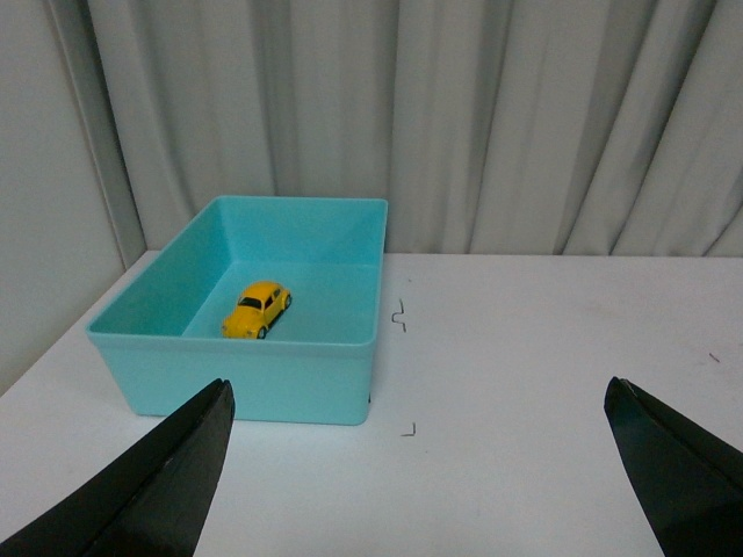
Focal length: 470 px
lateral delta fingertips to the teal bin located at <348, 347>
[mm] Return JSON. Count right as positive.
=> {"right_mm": -26}
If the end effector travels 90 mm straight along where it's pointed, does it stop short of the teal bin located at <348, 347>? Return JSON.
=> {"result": true}
